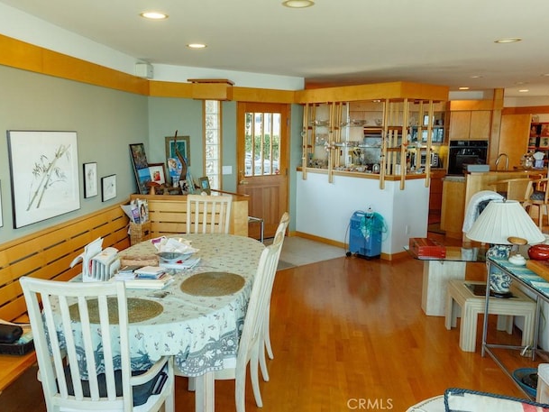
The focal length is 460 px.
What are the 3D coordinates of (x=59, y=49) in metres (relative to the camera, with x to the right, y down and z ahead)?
(-1.67, -1.22, 3.53)

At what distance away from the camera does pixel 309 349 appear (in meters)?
3.51

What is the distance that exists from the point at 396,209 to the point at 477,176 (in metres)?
1.68

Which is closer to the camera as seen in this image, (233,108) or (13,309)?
(13,309)

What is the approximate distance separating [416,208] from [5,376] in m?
5.30

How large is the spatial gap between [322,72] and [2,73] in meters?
4.17

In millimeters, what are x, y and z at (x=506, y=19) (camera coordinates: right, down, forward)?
(1570, -1265, 3112)

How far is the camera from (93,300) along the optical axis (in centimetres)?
226

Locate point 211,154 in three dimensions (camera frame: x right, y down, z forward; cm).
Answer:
(-86, -70, 624)

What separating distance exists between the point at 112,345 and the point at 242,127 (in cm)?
482

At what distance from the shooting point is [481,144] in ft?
29.1

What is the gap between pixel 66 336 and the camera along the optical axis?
1.82 m

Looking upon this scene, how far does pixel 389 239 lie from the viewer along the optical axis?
599cm

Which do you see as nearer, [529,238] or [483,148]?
[529,238]

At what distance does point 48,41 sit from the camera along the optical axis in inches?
133

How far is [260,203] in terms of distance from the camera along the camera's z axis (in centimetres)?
689

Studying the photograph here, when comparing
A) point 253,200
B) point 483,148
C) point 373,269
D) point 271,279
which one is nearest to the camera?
point 271,279

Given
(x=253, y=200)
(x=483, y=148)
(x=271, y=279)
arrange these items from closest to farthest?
(x=271, y=279)
(x=253, y=200)
(x=483, y=148)

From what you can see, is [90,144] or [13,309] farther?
[90,144]

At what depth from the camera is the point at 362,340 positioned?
3.70 meters

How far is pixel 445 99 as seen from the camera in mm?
6020

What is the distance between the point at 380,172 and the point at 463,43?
86.2 inches

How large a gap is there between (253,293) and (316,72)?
4477mm
